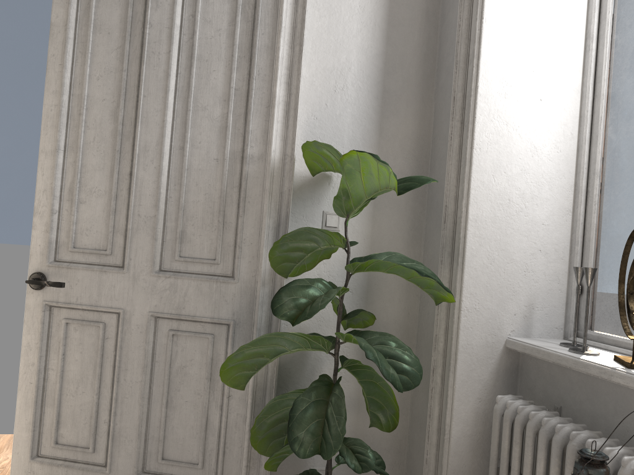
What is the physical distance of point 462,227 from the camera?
6.82ft

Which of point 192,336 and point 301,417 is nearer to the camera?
point 301,417

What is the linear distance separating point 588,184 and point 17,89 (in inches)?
1668

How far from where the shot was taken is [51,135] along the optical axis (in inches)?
94.9

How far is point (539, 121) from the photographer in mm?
2142

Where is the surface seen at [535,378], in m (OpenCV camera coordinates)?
(0.81, 0.50, 2.03)

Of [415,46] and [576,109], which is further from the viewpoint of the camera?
[415,46]

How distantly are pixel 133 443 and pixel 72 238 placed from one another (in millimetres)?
918

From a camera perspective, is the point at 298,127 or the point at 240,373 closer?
the point at 240,373

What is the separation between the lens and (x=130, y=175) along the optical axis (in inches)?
93.3

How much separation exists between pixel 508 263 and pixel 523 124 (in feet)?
1.79

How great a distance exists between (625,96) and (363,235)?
112 cm

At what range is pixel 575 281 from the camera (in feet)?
7.04

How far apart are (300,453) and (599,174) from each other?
4.99 feet

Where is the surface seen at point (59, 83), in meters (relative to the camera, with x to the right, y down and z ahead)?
(-1.13, -0.70, 2.41)

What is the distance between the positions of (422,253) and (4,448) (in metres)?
2.50

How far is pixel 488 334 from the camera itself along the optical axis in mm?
2089

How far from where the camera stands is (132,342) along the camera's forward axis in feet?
7.63

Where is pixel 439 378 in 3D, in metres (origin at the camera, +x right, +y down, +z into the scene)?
(0.47, 0.53, 2.13)

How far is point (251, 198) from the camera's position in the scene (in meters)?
2.26

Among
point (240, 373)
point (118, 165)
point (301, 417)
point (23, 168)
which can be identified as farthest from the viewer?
point (23, 168)

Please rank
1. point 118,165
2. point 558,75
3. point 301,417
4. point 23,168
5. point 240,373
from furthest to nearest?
point 23,168, point 118,165, point 558,75, point 240,373, point 301,417

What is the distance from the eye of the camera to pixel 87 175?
2.40 metres
